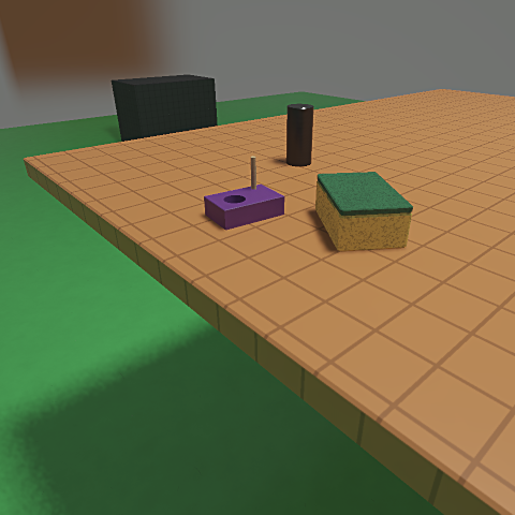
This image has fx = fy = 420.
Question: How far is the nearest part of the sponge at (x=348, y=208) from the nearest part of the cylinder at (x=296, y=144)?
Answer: approx. 0.156 m

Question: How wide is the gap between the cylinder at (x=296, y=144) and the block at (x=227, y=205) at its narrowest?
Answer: approx. 0.140 m

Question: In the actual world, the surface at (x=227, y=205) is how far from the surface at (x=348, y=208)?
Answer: approx. 0.121 m

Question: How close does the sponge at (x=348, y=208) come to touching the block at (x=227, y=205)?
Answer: approx. 0.034 m

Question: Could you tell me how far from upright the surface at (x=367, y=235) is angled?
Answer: approx. 0°

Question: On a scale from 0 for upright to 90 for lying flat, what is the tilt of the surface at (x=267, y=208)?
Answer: approx. 0°

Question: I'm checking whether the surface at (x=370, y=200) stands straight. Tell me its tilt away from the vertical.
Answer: approx. 90°

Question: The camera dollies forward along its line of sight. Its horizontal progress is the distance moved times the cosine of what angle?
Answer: approx. 29°

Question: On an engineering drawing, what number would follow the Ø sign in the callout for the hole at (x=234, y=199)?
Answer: approx. 0.022 m

